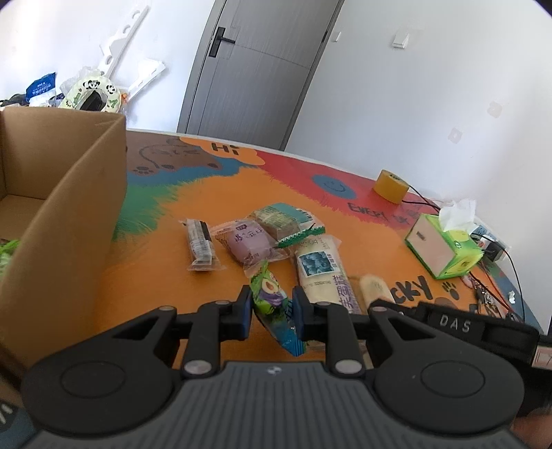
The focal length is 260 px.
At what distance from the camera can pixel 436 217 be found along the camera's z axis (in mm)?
356

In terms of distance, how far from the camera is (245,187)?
35.7 cm

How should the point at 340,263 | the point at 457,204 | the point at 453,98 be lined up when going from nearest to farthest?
the point at 340,263 → the point at 457,204 → the point at 453,98

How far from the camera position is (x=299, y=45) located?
1518mm

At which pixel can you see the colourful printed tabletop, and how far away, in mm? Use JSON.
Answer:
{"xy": [362, 193], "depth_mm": 512}

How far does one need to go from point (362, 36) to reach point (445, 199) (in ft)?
3.759

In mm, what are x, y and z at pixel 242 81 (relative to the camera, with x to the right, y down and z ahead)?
(-224, -1070, 1605)

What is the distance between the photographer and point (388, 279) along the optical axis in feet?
0.957

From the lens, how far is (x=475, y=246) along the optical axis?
34.1 cm

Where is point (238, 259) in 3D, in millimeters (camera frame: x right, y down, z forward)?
(-31, 25, 227)

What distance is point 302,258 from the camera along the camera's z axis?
235mm

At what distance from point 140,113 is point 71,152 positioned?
170.5 centimetres

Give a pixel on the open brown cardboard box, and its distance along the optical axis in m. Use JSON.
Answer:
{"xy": [69, 207], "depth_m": 0.093}

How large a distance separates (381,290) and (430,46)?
3.872ft

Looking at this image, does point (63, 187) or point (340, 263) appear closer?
point (63, 187)

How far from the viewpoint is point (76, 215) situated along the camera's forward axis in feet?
0.331

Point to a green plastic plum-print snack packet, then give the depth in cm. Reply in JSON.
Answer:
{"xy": [273, 304], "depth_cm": 13.5}

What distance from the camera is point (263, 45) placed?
1464mm

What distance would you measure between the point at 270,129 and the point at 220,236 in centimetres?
187.2

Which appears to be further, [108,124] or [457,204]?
[457,204]
